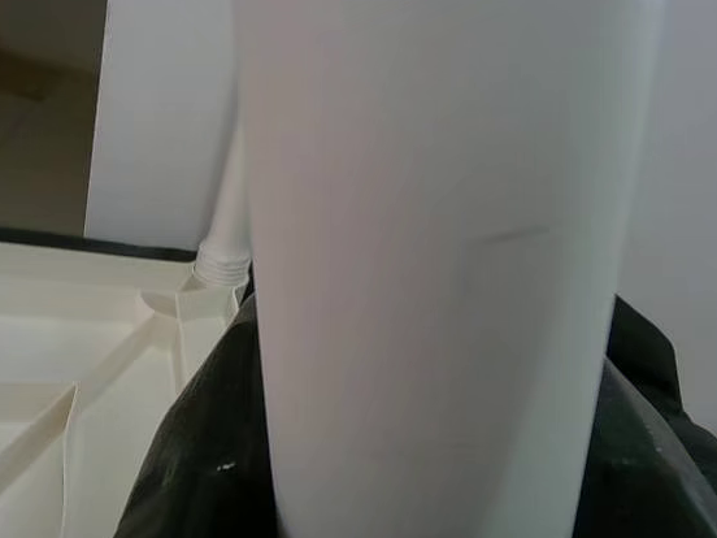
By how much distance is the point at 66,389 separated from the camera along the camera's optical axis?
0.41m

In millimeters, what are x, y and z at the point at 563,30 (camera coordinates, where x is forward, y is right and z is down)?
(48, 19, -22)

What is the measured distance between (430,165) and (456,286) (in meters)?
0.01

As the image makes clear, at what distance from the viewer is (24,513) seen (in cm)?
32.5

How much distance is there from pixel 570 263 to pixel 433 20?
0.093 ft

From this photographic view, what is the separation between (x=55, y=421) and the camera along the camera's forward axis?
381 millimetres

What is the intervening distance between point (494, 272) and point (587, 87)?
0.065 feet

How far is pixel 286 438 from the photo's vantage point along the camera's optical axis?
0.06 m

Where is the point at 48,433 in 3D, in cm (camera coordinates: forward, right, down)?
(37.2, -22.4, 11.9)

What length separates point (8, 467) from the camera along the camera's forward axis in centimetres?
34.3

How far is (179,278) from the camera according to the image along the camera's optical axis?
553 millimetres

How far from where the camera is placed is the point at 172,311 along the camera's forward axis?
0.51 meters

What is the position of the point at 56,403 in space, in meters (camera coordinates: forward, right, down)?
(0.393, -0.231, 0.103)

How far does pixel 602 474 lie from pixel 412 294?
31 mm

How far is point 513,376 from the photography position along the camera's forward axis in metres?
0.06

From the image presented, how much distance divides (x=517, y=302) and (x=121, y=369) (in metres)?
0.46

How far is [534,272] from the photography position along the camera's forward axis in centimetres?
5.5

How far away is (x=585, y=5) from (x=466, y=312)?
0.101ft
